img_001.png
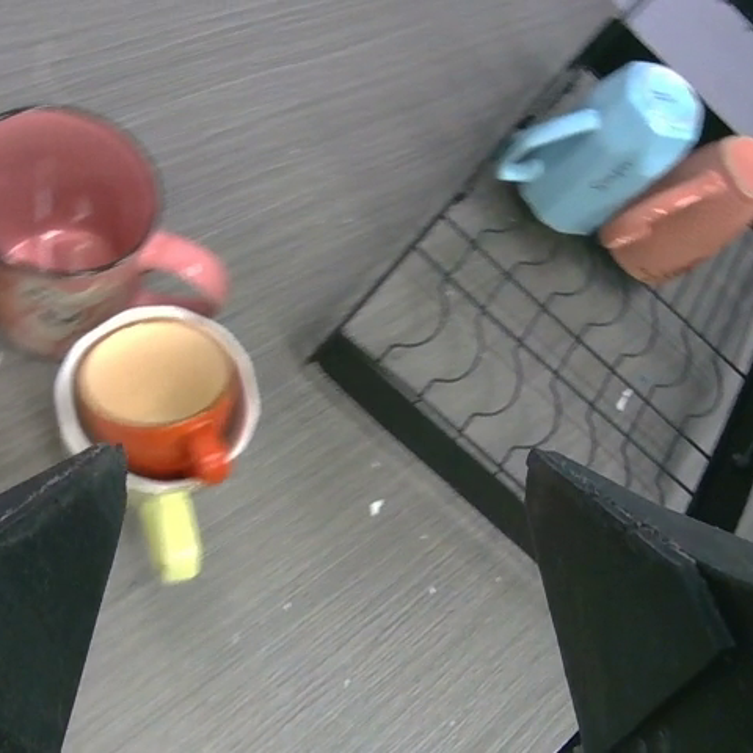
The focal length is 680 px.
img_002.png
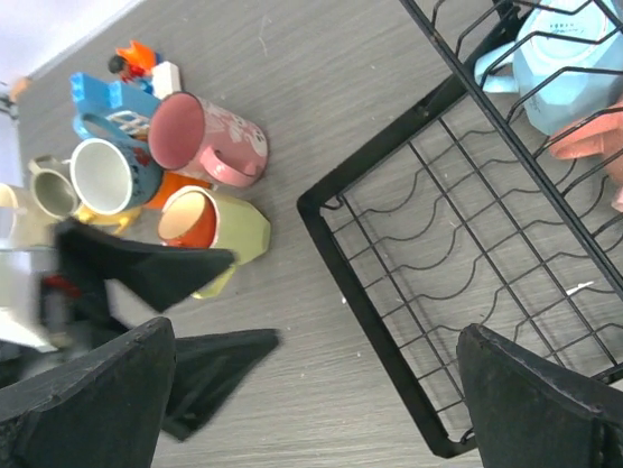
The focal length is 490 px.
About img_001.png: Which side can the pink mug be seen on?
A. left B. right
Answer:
B
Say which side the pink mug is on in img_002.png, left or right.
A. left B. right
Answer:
A
